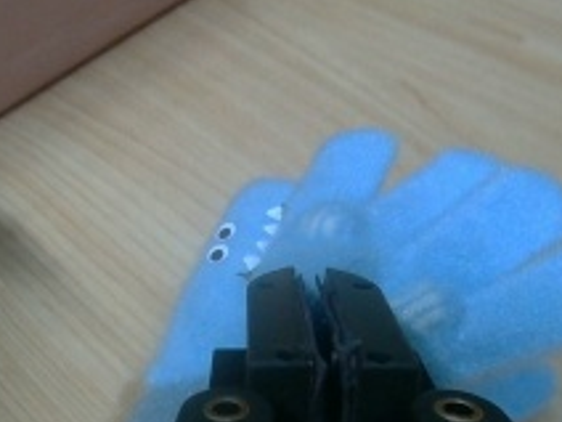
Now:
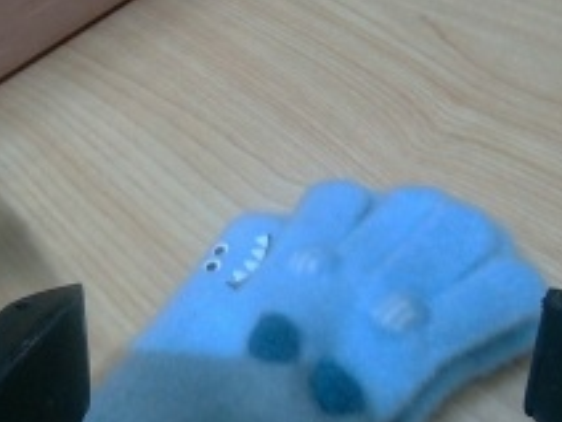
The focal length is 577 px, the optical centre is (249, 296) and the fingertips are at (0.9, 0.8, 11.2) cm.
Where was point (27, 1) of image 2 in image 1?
[13, 48]
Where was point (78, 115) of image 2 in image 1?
[68, 168]
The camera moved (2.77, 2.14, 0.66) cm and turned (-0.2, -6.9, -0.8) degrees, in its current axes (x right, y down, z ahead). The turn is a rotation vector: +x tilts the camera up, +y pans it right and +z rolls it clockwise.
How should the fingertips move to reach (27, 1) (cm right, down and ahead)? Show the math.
In image 1: (13, 48)
Lens distortion: small
Without the rotation = (13, 48) rotated by (0.2, 6.9, 0.8) degrees = (94, 53)
Shift in x = 94 - 27 = 67 px
Pixels from centre = 94 - 249 = -155 px
Depth = (focal length * move right - pixels from centre * move ahead) / shift = (577 * 2.77 - (-155) * 0.66) / 67 = (1598.29 - (-102.3)) / 67 = 1700.59 / 67 = 25.4 cm
Right of the camera = (x - centre x) * depth / focal length = (27 - 249) * 25.4 / 577 = -9.8 cm
Down from the camera = (y - centre y) * depth / focal length = (1 - 296) * 25.4 / 577 = -13.0 cm
Offset = (right, down, depth) - fingertips = (-9.8, -13.0, 25.4) - (0.9, 0.8, 11.2) = (-10.7, -13.8, 14.2) cm
Would closing now pinch that exact spot? no
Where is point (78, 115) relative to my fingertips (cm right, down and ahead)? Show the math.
In image 1: (68, 168)
Lens distortion: small
Without the rotation = (68, 168) rotated by (0.2, 6.9, 0.8) degrees = (144, 168)
Shift in x = 144 - 78 = 66 px
Pixels from centre = 144 - 249 = -105 px
Depth = (focal length * move right - pixels from centre * move ahead) / shift = (577 * 2.77 - (-105) * 0.66) / 66 = (1598.29 - (-69.3)) / 66 = 1667.59 / 66 = 25.3 cm
Right of the camera = (x - centre x) * depth / focal length = (78 - 249) * 25.3 / 577 = -7.5 cm
Down from the camera = (y - centre y) * depth / focal length = (115 - 296) * 25.3 / 577 = -7.9 cm
Offset = (right, down, depth) - fingertips = (-7.5, -7.9, 25.3) - (0.9, 0.8, 11.2) = (-8.4, -8.7, 14.1) cm
Would closing now pinch that exact spot? no
